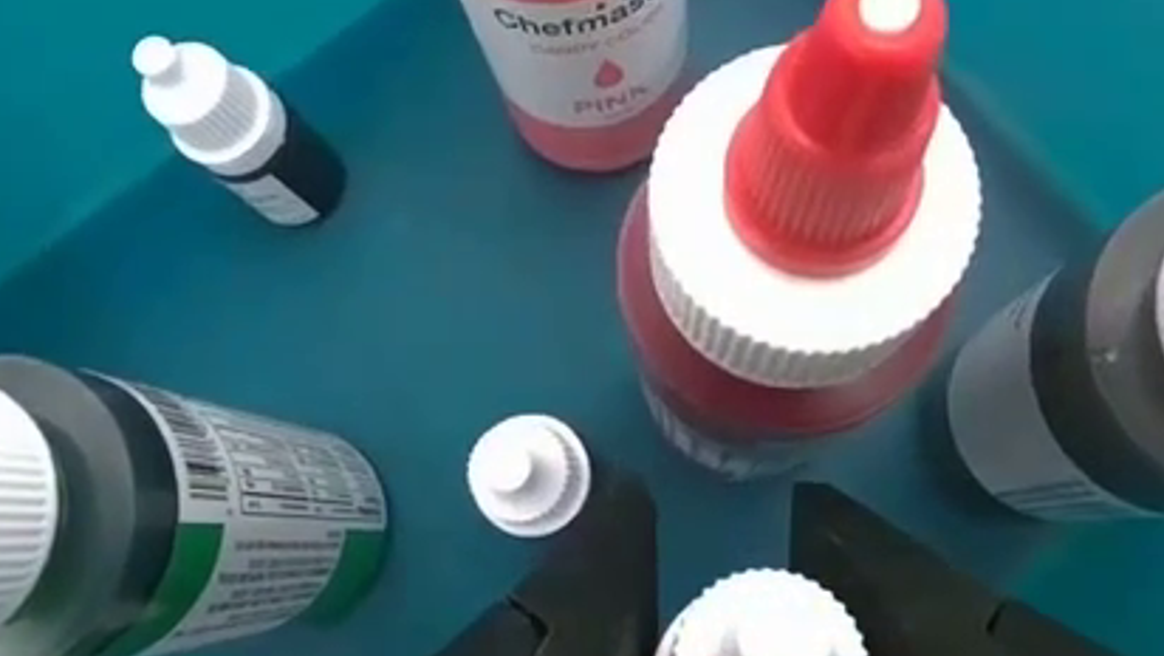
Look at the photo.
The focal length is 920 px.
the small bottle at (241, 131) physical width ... 17mm
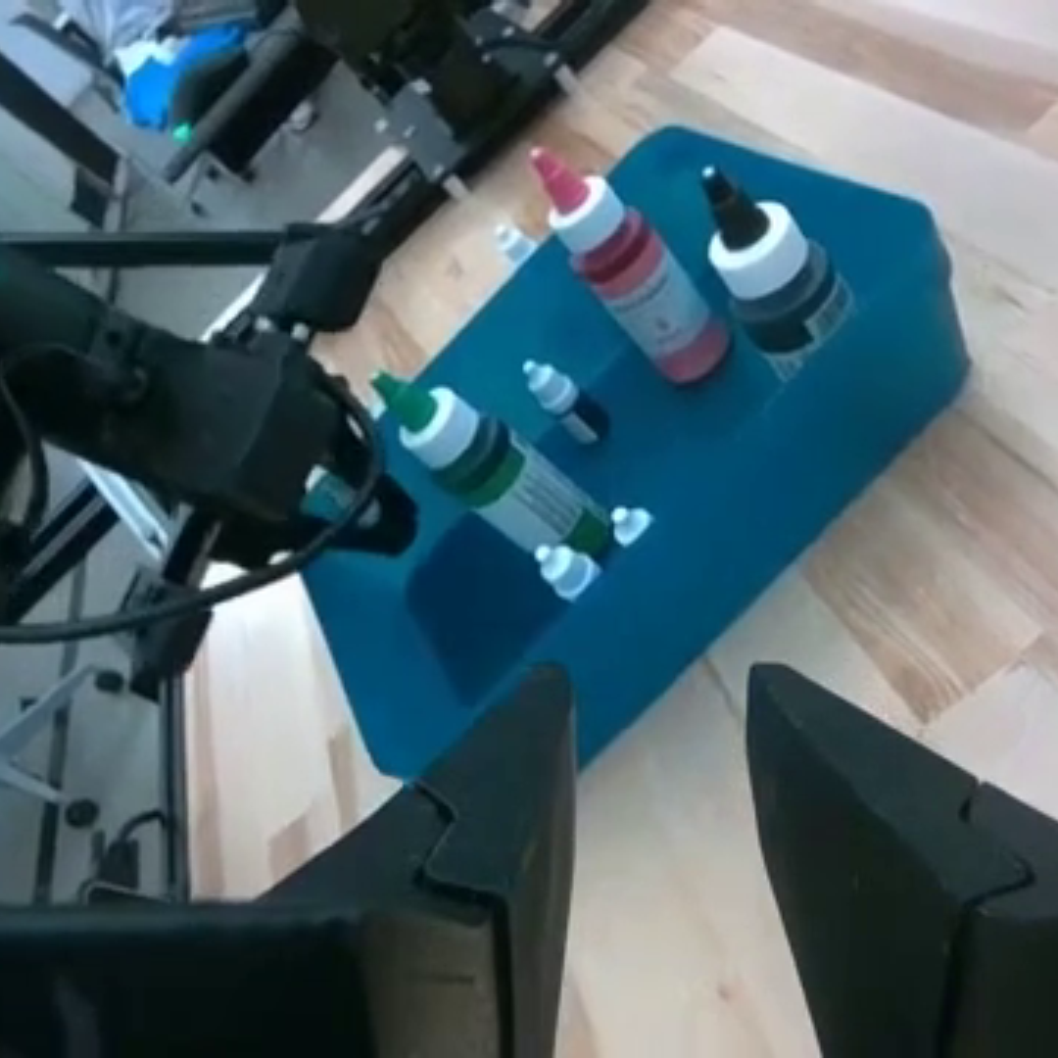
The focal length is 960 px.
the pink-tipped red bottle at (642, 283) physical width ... 33mm
